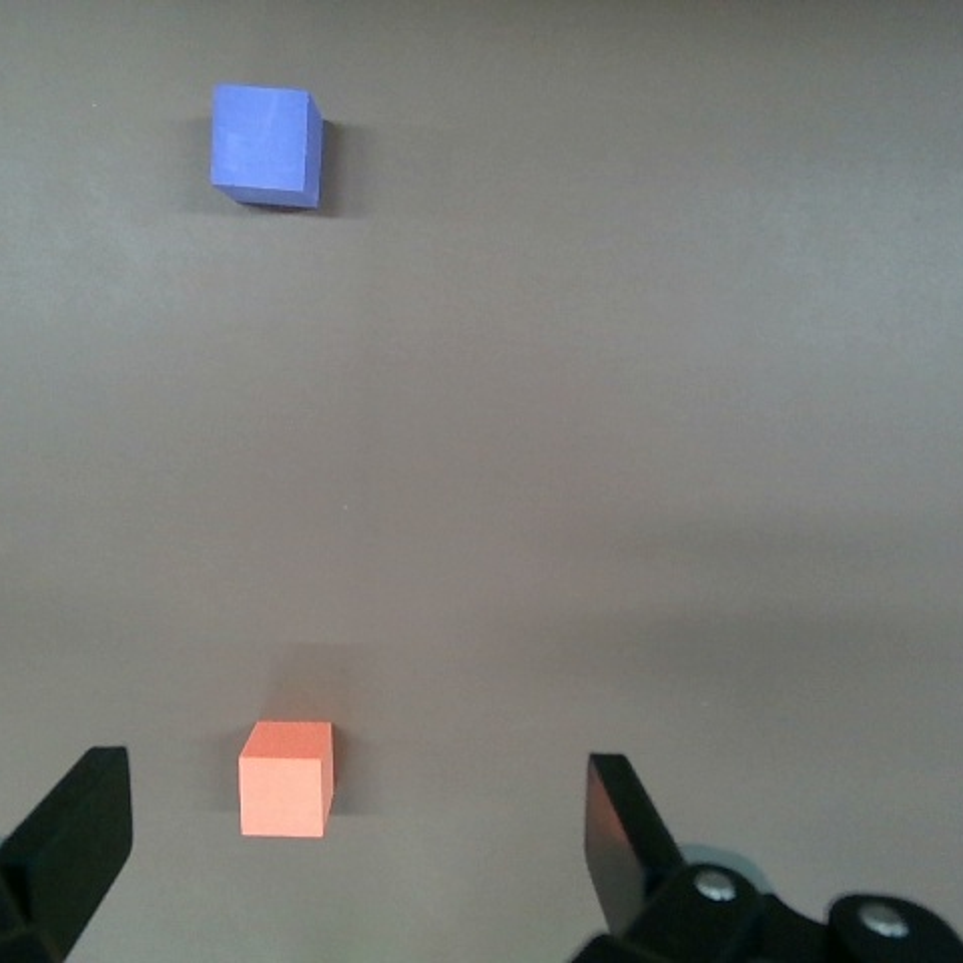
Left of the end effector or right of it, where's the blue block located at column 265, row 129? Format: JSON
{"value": "left"}
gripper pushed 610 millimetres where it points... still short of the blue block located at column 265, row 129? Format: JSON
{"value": false}
